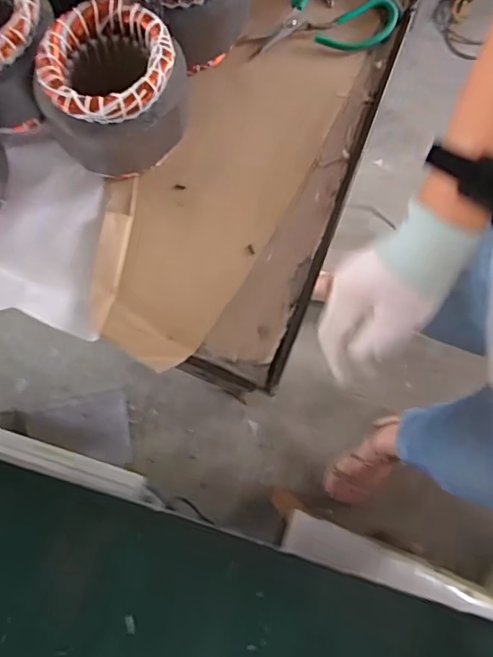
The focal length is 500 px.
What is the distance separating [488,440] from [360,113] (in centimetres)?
45.4

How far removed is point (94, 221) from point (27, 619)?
1.409ft

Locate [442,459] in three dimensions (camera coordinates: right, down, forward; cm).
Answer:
(27.3, 17.0, 83.9)

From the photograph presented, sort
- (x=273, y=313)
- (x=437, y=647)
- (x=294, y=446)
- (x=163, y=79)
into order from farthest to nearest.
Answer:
(x=294, y=446) > (x=437, y=647) > (x=273, y=313) > (x=163, y=79)

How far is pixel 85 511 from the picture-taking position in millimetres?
579

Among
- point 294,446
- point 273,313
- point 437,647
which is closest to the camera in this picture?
point 273,313

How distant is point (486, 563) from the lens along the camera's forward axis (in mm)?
1338

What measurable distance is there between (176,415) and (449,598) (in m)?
0.710

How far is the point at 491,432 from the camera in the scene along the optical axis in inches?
29.43

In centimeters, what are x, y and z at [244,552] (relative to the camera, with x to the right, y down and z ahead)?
(-1.2, 22.3, 59.3)

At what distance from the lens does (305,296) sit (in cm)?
54.7

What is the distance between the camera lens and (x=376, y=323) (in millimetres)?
436

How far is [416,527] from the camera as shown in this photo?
1.357 meters

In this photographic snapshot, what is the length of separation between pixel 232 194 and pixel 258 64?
0.179 m

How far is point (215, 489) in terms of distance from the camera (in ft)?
4.293

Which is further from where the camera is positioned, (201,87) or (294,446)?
(294,446)

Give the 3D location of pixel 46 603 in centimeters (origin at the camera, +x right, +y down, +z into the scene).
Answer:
(-22.0, 27.9, 56.8)

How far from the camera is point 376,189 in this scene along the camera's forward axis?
1470 millimetres

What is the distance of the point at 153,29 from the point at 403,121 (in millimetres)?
1266

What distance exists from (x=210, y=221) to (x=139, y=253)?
0.284 ft

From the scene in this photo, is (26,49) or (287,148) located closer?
(26,49)

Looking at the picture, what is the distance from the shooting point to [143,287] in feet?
1.742

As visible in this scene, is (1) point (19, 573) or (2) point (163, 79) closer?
(2) point (163, 79)
